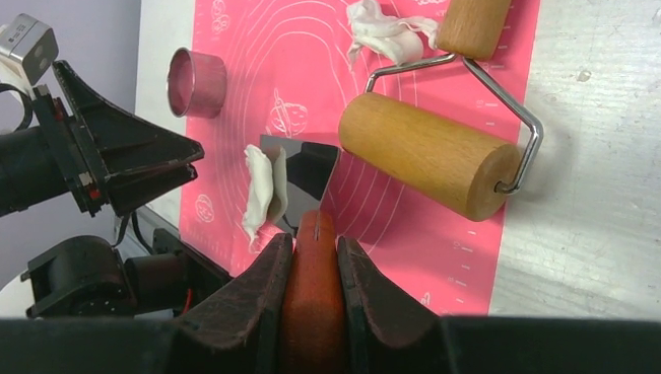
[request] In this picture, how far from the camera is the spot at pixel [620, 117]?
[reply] about 0.184 m
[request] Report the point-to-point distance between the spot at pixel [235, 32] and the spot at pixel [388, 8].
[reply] about 0.199 m
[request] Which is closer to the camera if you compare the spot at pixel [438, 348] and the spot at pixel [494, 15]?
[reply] the spot at pixel [438, 348]
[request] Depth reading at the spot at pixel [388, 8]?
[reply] about 0.279 m
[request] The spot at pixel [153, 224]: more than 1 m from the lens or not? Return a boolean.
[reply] false
